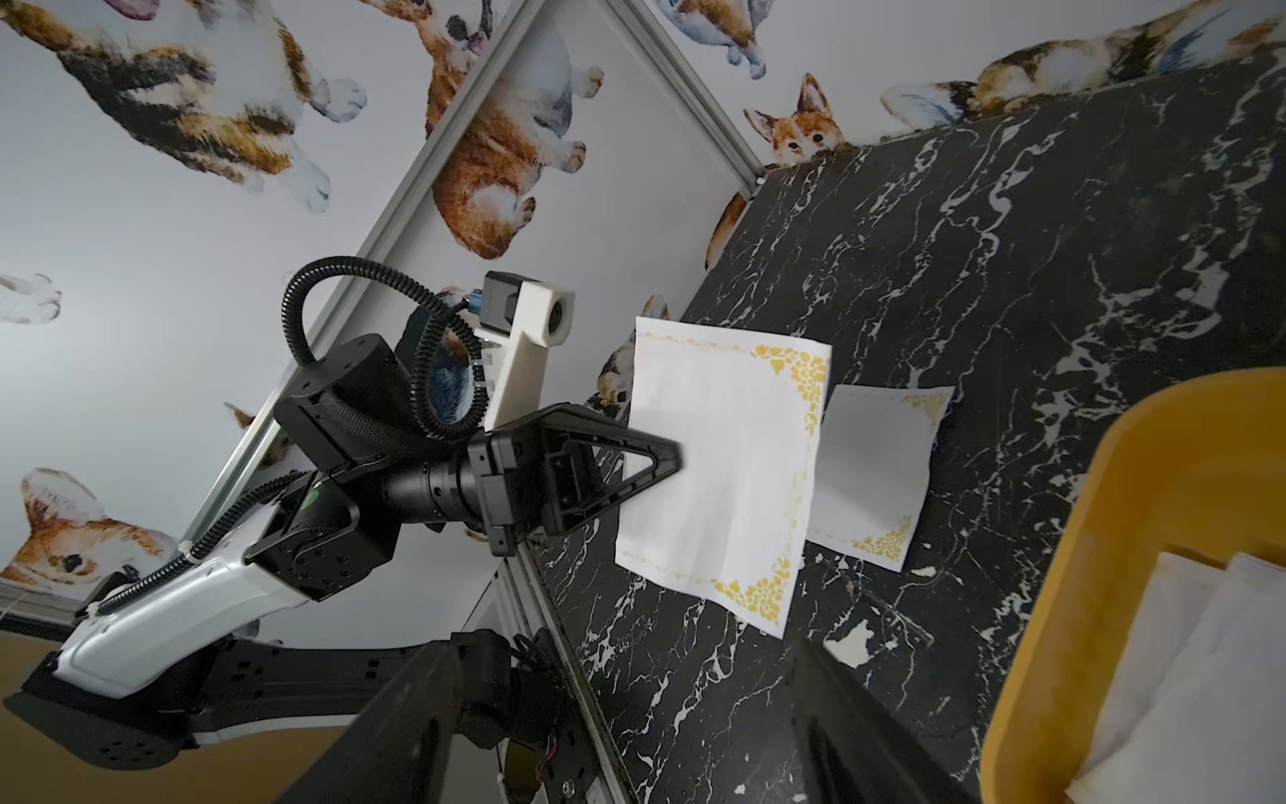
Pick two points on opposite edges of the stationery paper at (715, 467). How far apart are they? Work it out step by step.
Actual span ≈ 13.6 cm
Edge pixels: (699, 596), (734, 330)
Apparent span = √((734 - 699)² + (596 - 330)²) = 268 px
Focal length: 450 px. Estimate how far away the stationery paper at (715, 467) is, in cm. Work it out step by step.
Distance = focal length × actual span / apparent span = 450 × 13.6 / 268 = 22.8 cm
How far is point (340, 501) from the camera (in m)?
0.269
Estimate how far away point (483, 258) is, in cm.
66.3
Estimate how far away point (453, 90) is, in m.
0.601
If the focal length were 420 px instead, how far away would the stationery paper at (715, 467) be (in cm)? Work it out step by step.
Distance = focal length × actual span / apparent span = 420 × 13.6 / 268 = 21.3 cm
